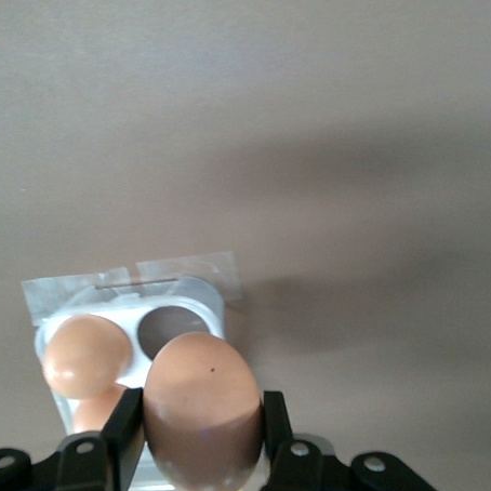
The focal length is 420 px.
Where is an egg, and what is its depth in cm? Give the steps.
Location: (202, 402)
Edge pixels: (143, 418), (261, 414)
Size in pixels = √((261 - 143)² + (418 - 414)²) = 118 px
True size ≈ 4.1 cm
Distance = focal length × true size / size in pixels = 420 × 4.1 / 118 = 14.6 cm
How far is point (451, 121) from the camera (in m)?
0.207
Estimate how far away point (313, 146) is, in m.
0.215
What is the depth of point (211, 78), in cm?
20.6
